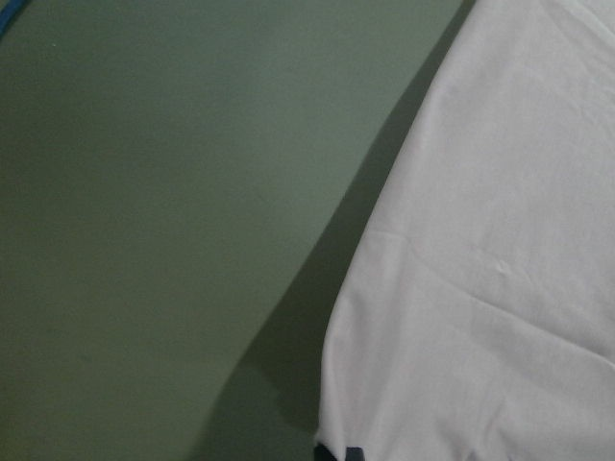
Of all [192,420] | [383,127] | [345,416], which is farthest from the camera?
[383,127]

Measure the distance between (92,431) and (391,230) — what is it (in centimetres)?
16.6

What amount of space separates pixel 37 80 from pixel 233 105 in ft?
0.315

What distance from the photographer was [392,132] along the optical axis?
0.742 feet

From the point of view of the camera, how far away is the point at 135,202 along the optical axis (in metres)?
0.214

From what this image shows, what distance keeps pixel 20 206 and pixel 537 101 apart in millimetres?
263

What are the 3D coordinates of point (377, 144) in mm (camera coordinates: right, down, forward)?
(35, -45, 225)

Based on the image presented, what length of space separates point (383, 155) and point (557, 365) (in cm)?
13.1

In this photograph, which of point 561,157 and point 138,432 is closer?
point 138,432

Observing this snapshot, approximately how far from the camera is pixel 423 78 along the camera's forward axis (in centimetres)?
23.1

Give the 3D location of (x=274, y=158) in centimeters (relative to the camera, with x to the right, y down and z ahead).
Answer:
(-1.7, -3.7, 22.1)

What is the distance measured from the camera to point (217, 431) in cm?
20.3

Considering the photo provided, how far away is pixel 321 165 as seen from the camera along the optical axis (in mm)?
222

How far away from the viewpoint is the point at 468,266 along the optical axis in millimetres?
218

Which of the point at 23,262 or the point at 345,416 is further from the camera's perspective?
the point at 23,262

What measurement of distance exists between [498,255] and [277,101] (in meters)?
0.134

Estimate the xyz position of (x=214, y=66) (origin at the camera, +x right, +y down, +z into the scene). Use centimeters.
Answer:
(-4.7, -8.4, 22.5)

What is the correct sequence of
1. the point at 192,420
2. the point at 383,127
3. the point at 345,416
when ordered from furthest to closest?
the point at 383,127 → the point at 192,420 → the point at 345,416

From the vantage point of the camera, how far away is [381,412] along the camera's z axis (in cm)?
19.5

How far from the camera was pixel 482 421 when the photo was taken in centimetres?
20.6

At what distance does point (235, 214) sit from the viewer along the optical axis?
0.217m

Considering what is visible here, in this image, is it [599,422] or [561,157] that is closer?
[599,422]
